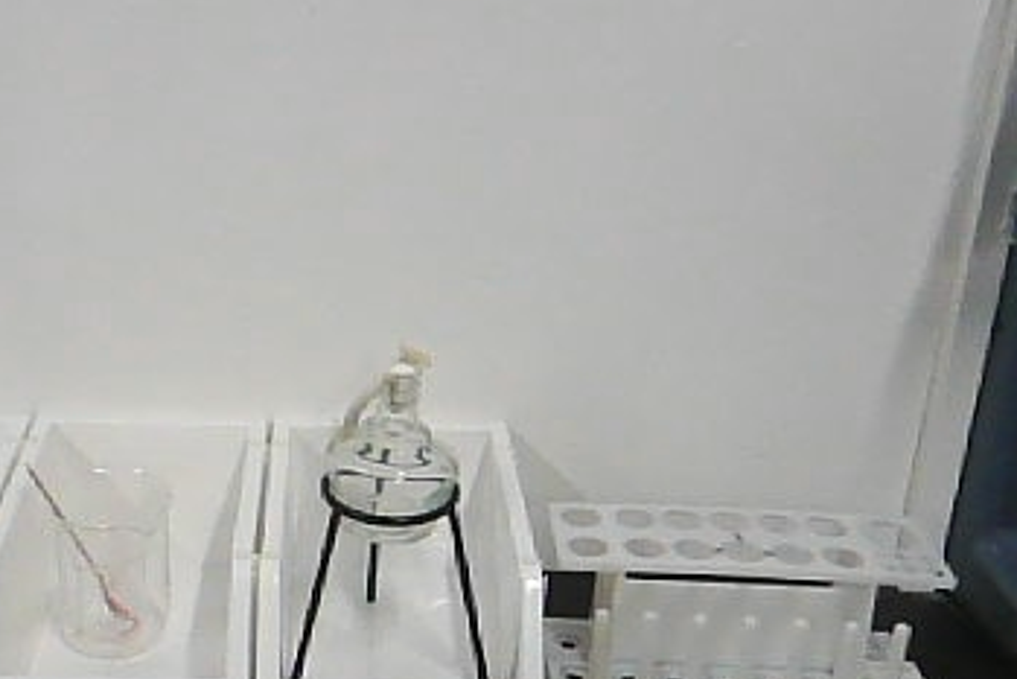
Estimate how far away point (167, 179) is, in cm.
88.6
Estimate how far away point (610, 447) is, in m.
0.943
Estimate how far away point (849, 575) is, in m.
0.827
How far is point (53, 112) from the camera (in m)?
0.870
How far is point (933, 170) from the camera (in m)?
0.871
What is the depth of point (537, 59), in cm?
84.8
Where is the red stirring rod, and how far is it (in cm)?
(123, 610), 92.1 cm
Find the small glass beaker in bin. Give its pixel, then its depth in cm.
(118, 523), 96.5 cm
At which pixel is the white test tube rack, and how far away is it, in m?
(724, 622), 0.865 m
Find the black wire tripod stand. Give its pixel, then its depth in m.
(450, 514), 0.953 m
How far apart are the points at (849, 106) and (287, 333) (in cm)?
36.9
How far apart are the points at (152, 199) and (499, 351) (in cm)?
24.1
